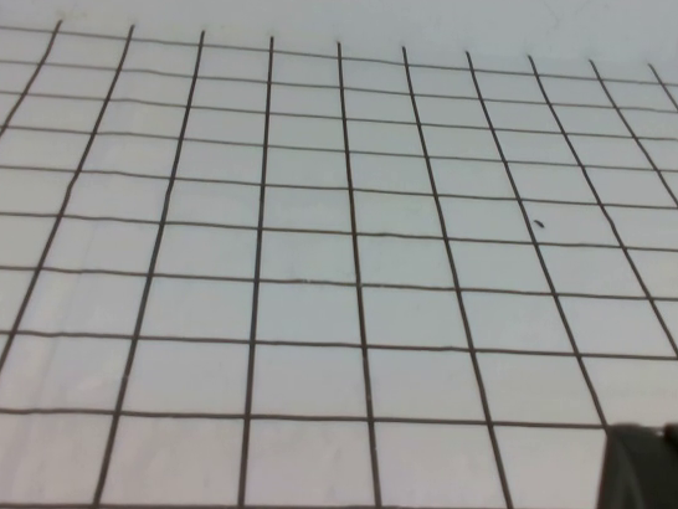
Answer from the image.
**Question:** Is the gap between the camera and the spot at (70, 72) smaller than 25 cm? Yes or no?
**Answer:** No

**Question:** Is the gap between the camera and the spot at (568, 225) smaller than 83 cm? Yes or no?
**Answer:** Yes

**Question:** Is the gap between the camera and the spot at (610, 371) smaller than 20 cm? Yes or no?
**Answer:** No

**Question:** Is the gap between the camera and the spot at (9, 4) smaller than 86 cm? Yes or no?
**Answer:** Yes

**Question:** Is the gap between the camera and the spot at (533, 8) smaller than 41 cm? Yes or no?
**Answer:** No

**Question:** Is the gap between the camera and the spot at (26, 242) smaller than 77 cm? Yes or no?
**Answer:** Yes

